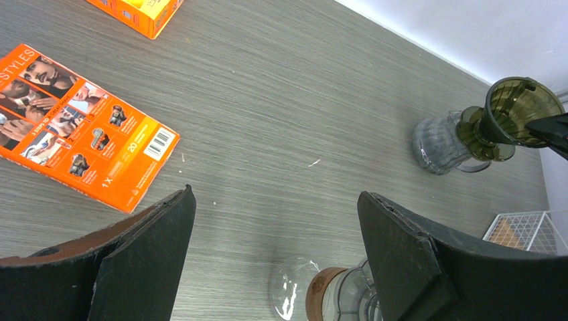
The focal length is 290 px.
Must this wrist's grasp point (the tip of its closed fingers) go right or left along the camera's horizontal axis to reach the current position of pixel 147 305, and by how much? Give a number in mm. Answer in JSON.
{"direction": "left", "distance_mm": 42}

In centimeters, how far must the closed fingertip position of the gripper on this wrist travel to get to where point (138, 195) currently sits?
21.0

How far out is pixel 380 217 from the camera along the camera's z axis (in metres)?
0.117

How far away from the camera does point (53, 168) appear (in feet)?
0.895

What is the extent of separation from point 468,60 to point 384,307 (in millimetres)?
749

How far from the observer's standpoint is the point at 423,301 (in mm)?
83

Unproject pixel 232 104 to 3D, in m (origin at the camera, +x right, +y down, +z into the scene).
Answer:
(-0.071, -0.077, 0.398)

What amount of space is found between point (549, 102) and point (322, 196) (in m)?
0.348

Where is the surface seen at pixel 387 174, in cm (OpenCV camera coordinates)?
(17.7, 2.3, 49.4)

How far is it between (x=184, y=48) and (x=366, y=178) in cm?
33.3

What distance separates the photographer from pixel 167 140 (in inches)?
12.76

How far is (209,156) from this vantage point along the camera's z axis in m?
0.367

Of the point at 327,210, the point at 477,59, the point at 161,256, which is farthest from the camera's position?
the point at 477,59

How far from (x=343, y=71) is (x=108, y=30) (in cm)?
35.6

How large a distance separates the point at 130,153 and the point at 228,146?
118mm

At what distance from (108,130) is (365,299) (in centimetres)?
29.8

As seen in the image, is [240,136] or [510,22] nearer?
[240,136]

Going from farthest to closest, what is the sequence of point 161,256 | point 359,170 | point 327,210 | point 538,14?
1. point 538,14
2. point 359,170
3. point 327,210
4. point 161,256

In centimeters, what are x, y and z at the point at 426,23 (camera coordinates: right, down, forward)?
(29.5, -28.6, 59.4)

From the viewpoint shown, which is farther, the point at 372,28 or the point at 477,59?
the point at 477,59

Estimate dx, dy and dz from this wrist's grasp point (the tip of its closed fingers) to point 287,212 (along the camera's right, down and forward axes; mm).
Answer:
(7, 52, 245)

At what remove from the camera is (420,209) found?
1.666 feet

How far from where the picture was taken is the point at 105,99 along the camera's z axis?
306 mm

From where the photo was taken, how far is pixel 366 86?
52.3 centimetres

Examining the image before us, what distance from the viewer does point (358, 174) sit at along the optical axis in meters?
0.465

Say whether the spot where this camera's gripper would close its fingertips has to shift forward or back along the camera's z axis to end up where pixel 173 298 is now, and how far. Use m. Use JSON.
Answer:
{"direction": "back", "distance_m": 0.030}

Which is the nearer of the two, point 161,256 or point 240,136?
point 161,256
